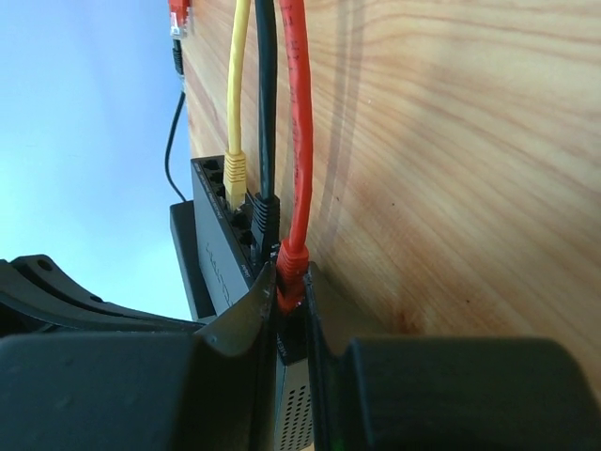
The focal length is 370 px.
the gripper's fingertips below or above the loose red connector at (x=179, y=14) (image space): below
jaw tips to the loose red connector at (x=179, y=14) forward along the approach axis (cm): 19.9
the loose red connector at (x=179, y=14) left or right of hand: left
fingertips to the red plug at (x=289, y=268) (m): 0.014
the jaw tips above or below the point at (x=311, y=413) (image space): above
